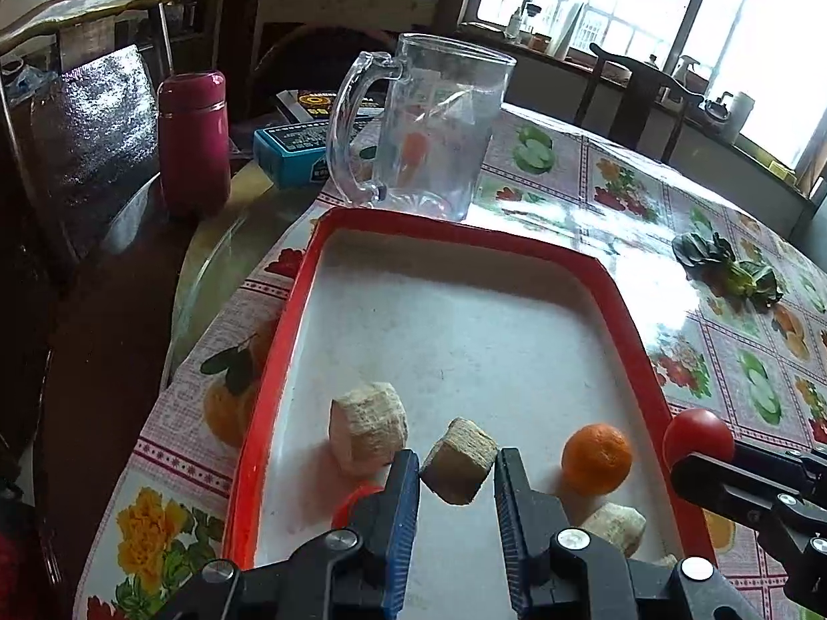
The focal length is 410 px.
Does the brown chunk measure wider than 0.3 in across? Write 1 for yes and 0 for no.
1
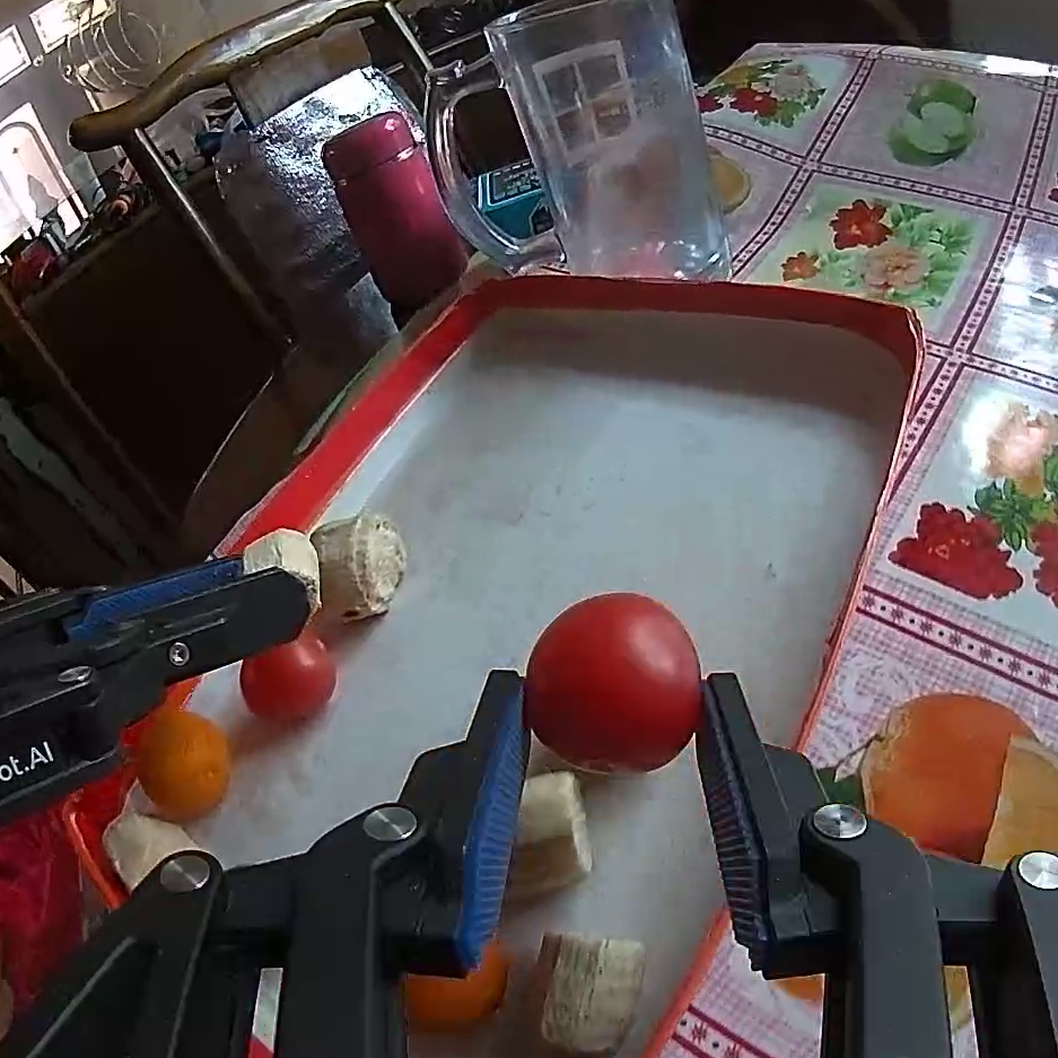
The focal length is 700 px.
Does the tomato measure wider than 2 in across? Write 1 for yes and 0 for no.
0
